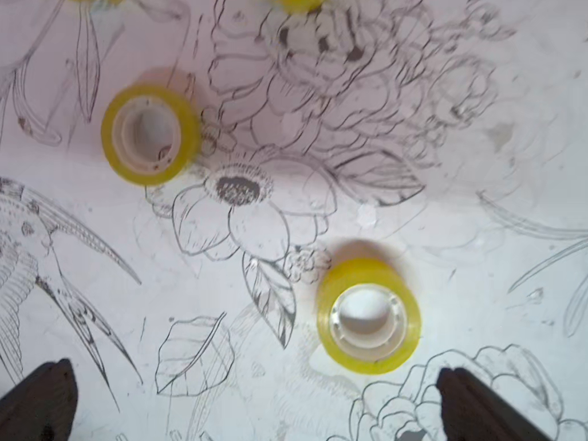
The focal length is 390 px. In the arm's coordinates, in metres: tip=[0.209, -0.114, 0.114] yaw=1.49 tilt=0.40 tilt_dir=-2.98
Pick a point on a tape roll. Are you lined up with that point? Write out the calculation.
Tape roll: at (367, 310)
Spot straight below the gripper: (280, 256)
Gap right in the picture ≈ 0.045 m
Gap up in the picture ≈ -0.025 m
Picture right, in the arm's axes = (cos(yaw), sin(yaw)) = (cos(1.49), sin(1.49)) = (0.081, 0.997)
Picture up, in the arm's axes = (-sin(yaw), cos(yaw)) = (-0.997, 0.081)
Move = gap right × picture right + gap up × picture up = 0.045 × (0.081, 0.997) + (-0.025) × (-0.997, 0.081) = (0.029, 0.043) m
Goal = tip + move = (0.209, -0.114) + (0.029, 0.043) = (0.238, -0.071) m
Length of the move = √(0.029² + 0.043²) = 0.052 m
Lined up (within 0.02 m)? 0.052 ≥ 0.02, so no
